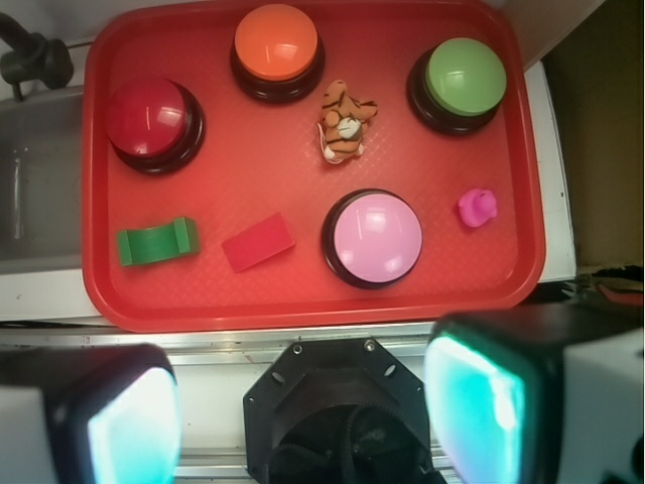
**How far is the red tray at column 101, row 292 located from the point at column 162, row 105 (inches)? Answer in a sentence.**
Going straight from the red tray at column 101, row 292 to the point at column 162, row 105 covers 6.5 in.

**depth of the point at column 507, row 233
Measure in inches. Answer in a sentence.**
In camera coordinates, the point at column 507, row 233 has a depth of 11.6 in.

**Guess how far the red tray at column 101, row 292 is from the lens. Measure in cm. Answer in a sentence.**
Looking through the camera, the red tray at column 101, row 292 is about 27.8 cm away.

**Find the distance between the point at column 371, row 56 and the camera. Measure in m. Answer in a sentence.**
The distance between the lens and the point at column 371, row 56 is 0.303 m.

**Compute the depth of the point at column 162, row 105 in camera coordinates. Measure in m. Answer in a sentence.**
From the viewpoint of this photo, the point at column 162, row 105 is 0.263 m away.

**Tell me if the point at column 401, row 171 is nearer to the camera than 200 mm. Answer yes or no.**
No

